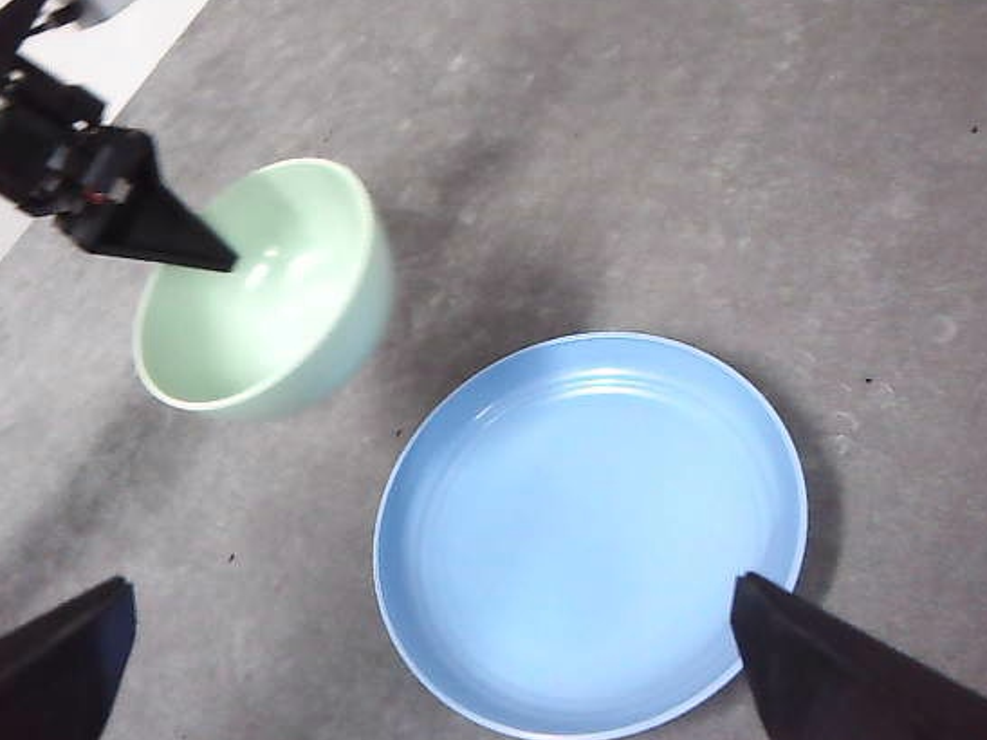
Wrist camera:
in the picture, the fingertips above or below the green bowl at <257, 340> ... Below.
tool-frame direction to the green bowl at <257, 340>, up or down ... Down.
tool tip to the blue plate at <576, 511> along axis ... 23.9 centimetres.
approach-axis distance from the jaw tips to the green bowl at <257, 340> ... 31.0 centimetres.
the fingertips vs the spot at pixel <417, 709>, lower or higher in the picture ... Higher.
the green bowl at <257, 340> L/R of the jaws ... Left.
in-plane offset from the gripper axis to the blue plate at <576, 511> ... Right by 6.8 centimetres, then down by 11.5 centimetres.
